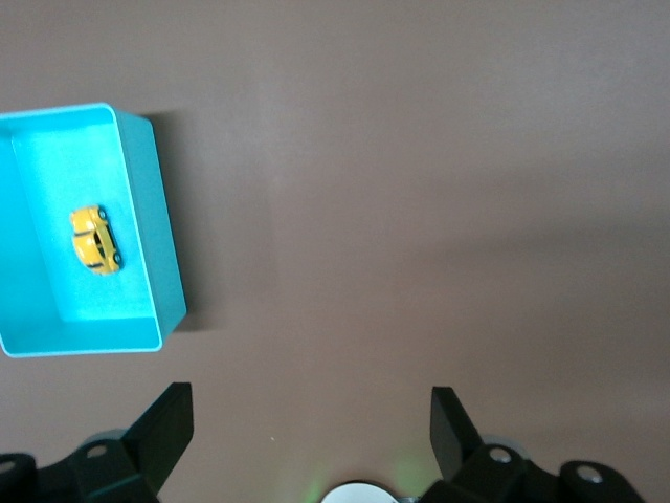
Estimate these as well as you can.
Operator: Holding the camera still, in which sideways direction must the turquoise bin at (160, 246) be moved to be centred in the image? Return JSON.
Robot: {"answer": "right"}
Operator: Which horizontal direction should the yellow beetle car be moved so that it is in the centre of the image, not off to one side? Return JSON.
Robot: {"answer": "right"}
